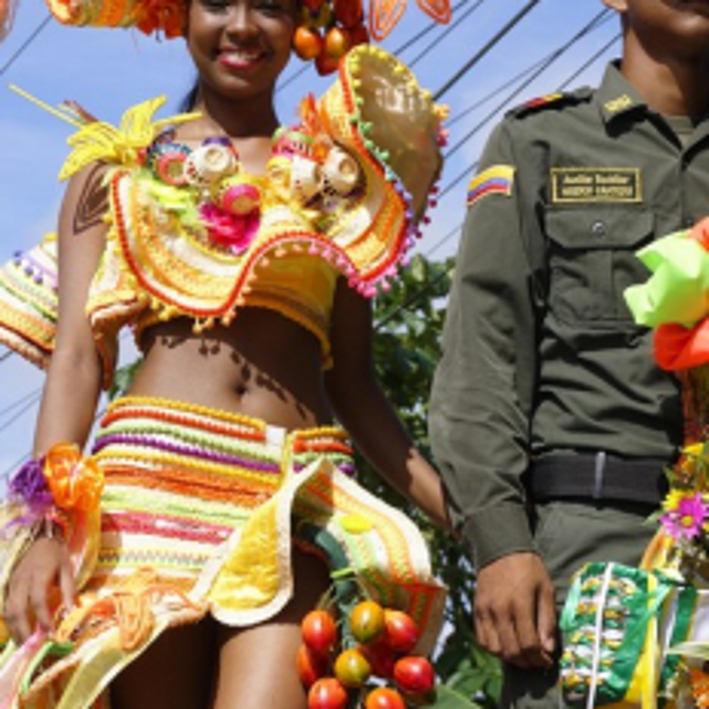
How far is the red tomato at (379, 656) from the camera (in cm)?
439.1
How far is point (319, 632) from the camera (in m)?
4.29
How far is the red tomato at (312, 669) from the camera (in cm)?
428.9
